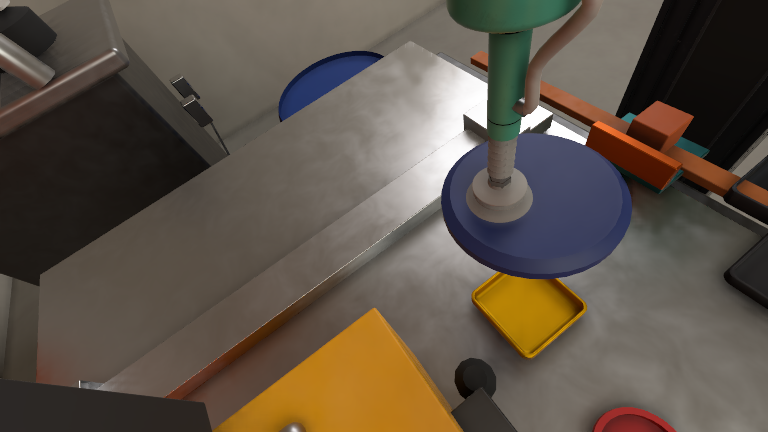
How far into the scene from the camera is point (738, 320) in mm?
373

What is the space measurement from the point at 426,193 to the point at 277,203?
0.943 ft

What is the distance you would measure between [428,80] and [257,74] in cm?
168.0

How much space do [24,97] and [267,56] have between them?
57.16 inches

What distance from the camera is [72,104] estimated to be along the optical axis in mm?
827

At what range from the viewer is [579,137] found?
0.552m

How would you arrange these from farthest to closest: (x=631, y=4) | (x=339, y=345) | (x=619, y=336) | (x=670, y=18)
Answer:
(x=631, y=4) → (x=670, y=18) → (x=619, y=336) → (x=339, y=345)

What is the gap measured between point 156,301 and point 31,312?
1921 millimetres

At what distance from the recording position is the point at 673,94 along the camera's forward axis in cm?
75.6

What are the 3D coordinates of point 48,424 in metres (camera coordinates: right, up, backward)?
(-0.136, -0.084, -0.136)

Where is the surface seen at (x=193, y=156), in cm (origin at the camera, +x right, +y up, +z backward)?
(-60.7, 19.0, -107.4)

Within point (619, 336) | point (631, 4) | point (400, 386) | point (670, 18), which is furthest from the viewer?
point (631, 4)

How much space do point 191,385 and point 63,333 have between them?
31.8 cm

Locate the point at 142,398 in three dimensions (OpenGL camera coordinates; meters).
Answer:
(-0.133, -0.101, -0.186)

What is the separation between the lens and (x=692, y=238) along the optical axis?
0.429 m

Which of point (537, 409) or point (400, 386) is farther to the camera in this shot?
point (537, 409)

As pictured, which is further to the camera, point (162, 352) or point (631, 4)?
point (631, 4)

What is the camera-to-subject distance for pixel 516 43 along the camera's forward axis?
0.140 meters

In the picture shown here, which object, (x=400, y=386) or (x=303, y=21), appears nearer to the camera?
(x=400, y=386)

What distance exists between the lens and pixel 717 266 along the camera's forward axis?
15.97 inches

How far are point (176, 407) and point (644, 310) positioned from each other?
18.74 inches

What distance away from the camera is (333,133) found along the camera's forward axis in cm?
70.3

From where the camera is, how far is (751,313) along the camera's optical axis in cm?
37.3
